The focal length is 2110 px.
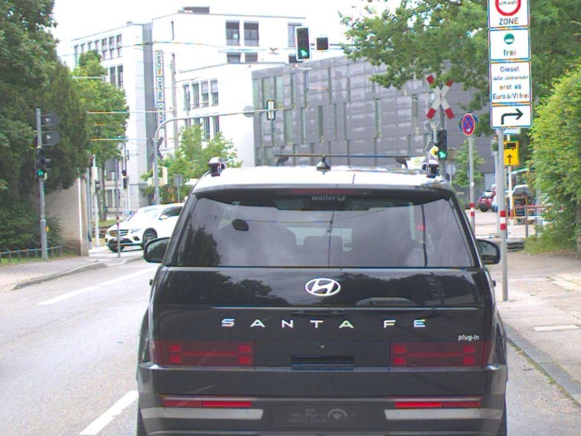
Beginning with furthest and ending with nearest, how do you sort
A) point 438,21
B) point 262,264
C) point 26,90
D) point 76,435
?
point 26,90, point 438,21, point 76,435, point 262,264

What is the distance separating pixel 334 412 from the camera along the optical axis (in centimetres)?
987

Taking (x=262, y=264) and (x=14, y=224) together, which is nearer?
(x=262, y=264)

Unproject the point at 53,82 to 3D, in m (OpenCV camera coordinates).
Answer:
(-5.89, -3.35, 52.81)

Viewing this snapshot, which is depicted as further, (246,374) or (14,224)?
(14,224)

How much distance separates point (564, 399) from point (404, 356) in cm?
684

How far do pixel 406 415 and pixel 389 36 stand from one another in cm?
4619

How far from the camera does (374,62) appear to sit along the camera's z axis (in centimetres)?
5516

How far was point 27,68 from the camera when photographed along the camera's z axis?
52.3 metres

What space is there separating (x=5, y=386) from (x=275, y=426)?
8.33m

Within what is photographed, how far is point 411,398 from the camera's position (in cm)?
985

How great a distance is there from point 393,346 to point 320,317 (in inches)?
14.6

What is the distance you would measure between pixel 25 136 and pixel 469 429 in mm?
42728

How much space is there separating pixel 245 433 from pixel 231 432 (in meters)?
0.07

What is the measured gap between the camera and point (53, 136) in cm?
5401

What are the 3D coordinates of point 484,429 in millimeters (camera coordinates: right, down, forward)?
(909, 985, 9875)

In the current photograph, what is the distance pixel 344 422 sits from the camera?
985 centimetres

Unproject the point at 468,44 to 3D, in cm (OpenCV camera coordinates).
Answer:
(450, -436, 5322)

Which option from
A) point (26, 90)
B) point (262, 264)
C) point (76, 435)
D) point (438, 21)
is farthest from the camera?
point (26, 90)

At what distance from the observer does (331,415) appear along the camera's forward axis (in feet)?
32.3

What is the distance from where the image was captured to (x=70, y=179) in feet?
213

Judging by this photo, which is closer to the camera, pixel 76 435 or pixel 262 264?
pixel 262 264

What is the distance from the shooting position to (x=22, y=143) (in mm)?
51846
